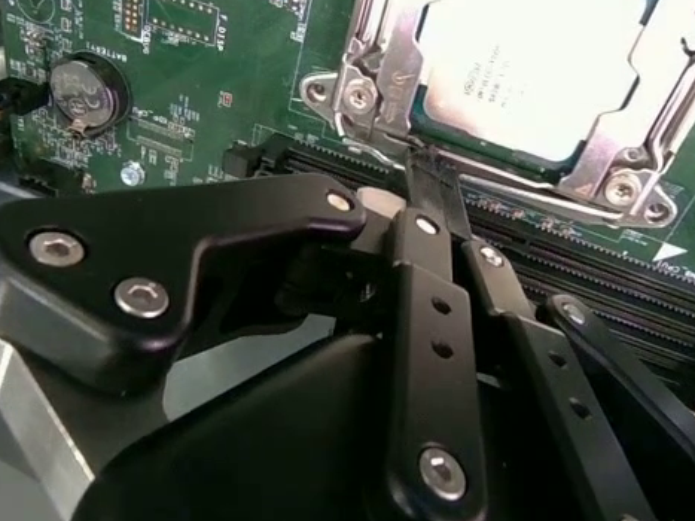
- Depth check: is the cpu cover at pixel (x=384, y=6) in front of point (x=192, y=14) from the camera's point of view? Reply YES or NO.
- YES.
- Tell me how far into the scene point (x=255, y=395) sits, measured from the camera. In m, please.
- Somewhere near 0.075 meters.
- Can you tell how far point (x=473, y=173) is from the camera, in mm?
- The depth is 150 millimeters.
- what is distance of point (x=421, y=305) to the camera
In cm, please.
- I'd say 9.2 centimeters.
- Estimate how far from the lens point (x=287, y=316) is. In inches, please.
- Depth: 4.5 inches.
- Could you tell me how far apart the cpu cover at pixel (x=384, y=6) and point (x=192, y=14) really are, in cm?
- Looks like 5.4 centimeters.
